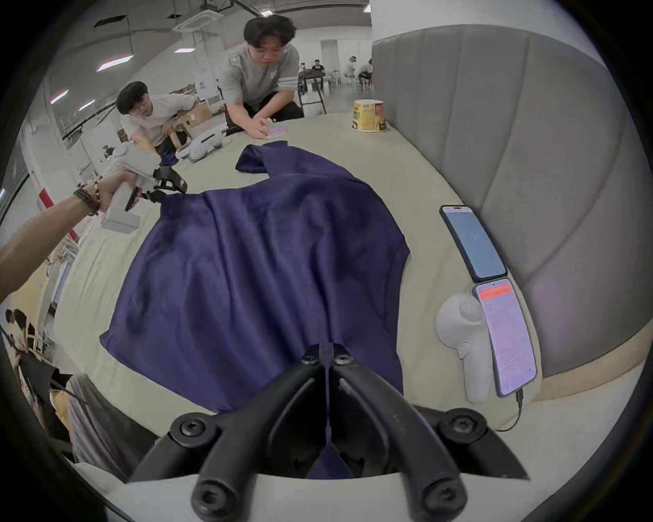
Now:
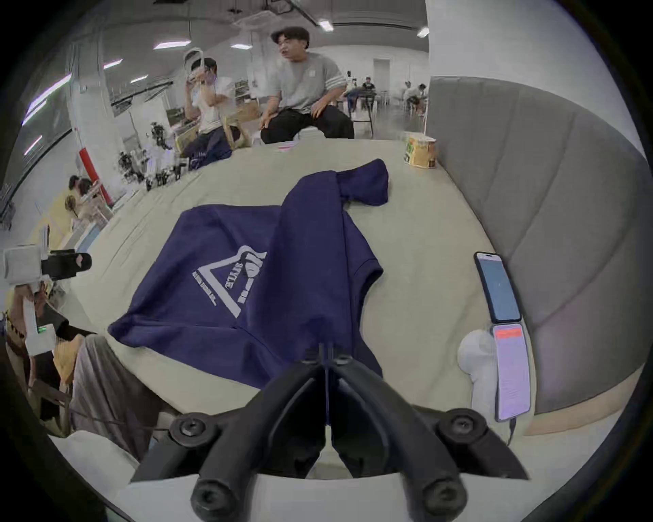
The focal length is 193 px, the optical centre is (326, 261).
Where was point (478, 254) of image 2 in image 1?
[444, 208]
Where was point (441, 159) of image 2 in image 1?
[393, 121]
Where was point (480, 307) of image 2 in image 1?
[455, 267]
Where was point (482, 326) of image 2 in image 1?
[461, 290]
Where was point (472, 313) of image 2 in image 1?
[447, 275]
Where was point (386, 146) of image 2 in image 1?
[336, 119]
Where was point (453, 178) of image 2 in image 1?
[408, 137]
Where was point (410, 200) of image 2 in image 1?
[360, 165]
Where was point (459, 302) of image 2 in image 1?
[429, 265]
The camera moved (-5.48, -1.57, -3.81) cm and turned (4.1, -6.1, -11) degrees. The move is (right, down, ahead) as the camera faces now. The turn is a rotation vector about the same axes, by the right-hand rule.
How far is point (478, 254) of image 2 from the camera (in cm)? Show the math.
Match in image 1: (444, 208)
Lens distortion: too large to triangulate
Estimated depth ≈ 32.2 cm
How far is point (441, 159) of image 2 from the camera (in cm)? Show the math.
Match in image 1: (393, 121)
Lens distortion: too large to triangulate
Estimated depth ≈ 60.0 cm
